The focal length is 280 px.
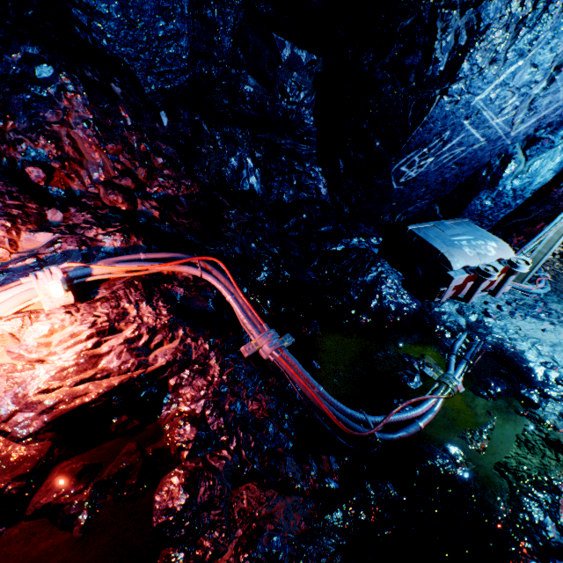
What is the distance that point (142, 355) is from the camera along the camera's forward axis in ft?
7.56

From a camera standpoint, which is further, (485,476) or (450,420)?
(450,420)

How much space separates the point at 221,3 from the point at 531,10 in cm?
283

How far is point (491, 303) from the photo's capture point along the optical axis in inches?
166

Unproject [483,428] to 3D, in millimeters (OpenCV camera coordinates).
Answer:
(1827, 1333, 2547)

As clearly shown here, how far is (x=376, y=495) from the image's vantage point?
77.0 inches

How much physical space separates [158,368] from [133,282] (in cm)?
85

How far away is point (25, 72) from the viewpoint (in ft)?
8.63

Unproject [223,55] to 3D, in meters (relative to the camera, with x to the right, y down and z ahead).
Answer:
(-0.62, -2.41, 3.00)

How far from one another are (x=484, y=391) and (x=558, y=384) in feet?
3.10

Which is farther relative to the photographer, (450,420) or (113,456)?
(450,420)

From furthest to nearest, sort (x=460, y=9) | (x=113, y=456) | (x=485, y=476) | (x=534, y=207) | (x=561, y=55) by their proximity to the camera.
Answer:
1. (x=534, y=207)
2. (x=561, y=55)
3. (x=460, y=9)
4. (x=485, y=476)
5. (x=113, y=456)

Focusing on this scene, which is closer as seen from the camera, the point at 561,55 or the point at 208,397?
the point at 208,397

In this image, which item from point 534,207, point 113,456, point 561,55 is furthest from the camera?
point 534,207

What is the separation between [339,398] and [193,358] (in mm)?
1359

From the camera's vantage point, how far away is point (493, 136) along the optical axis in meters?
3.89

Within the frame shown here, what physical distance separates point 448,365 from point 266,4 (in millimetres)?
4178

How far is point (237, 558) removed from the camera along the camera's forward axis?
1552 millimetres

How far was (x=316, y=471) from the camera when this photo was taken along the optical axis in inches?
79.3

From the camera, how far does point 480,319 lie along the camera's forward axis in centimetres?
390

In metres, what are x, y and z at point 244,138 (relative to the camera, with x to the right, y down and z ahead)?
(-0.48, -1.88, 3.69)

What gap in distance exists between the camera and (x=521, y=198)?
457cm

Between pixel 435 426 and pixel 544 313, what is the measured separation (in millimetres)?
3233
